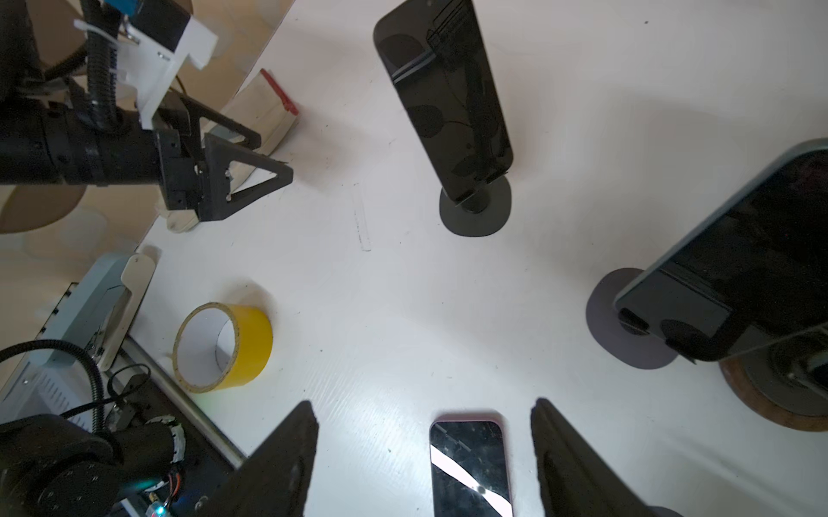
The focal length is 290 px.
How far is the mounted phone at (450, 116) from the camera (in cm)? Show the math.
Actual span ≈ 7.2 cm
Edge pixels: (413, 127), (499, 103)
Apparent span = √((499 − 413)² + (127 − 103)²) = 89 px
Depth = focal length × actual span / apparent span = 290 × 7.2 / 89 = 23.5 cm
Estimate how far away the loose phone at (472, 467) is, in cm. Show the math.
Actual span ≈ 7.0 cm
Edge pixels: (431, 470), (507, 466)
Apparent span = √((507 − 431)² + (470 − 466)²) = 76 px
Depth = focal length × actual span / apparent span = 290 × 7.0 / 76 = 26.7 cm
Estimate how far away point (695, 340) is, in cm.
20.4
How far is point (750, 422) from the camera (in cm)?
23.5
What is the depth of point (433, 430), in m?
0.28
